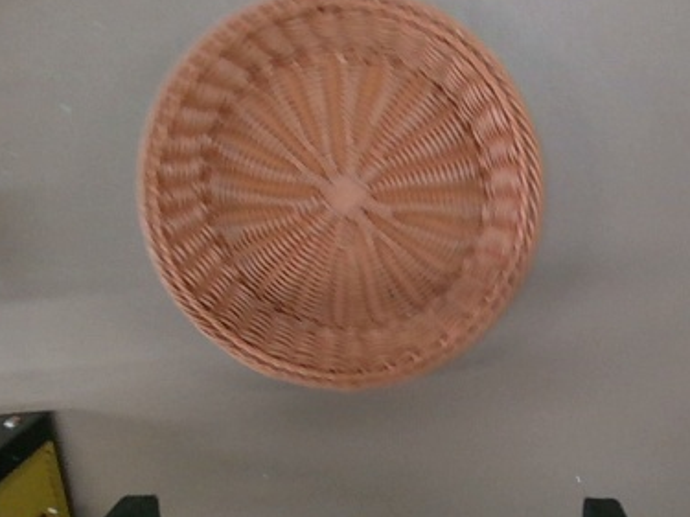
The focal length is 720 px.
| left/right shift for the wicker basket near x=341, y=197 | 2.2 inches to the left |
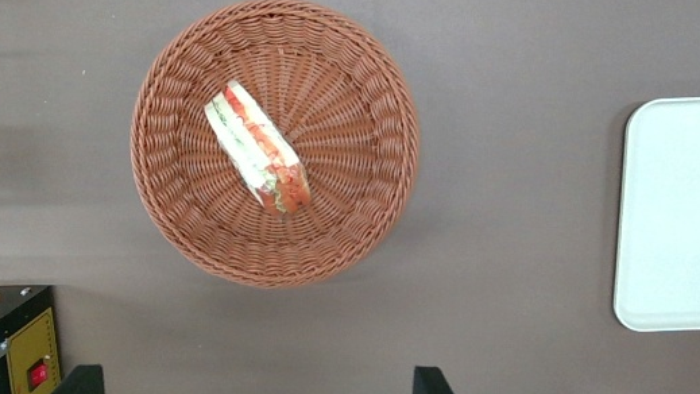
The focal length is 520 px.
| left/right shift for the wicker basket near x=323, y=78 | 1.5 inches to the right |
